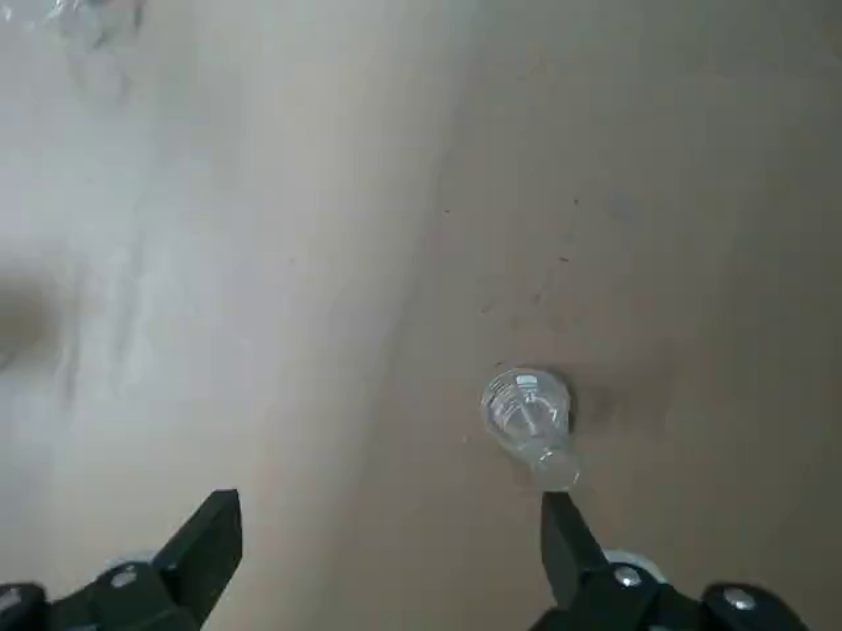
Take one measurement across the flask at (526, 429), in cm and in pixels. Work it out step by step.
True span ≈ 7.8 cm
Endpoints: (492, 433), (571, 426)
Apparent span = √((571 − 492)² + (433 − 426)²) = 79 px
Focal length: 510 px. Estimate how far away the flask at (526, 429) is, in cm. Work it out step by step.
Depth = focal length × true span ÷ apparent span = 510 × 7.8 ÷ 79 = 50.4 cm
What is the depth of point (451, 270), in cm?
49.2
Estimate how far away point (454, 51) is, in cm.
46.6
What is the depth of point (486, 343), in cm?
50.1
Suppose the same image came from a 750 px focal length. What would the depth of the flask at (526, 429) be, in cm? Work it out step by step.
Depth = focal length × true span ÷ apparent span = 750 × 7.8 ÷ 79 = 74.1 cm
